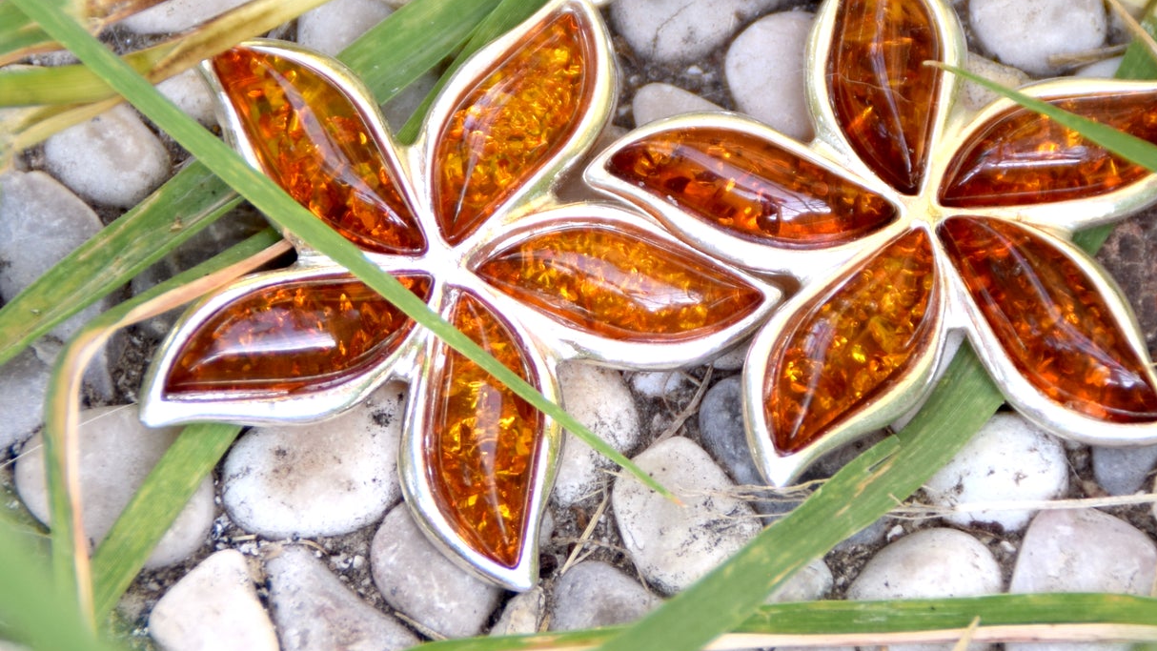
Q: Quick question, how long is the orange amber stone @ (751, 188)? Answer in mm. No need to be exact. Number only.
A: 16
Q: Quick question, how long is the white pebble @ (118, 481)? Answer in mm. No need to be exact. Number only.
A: 11
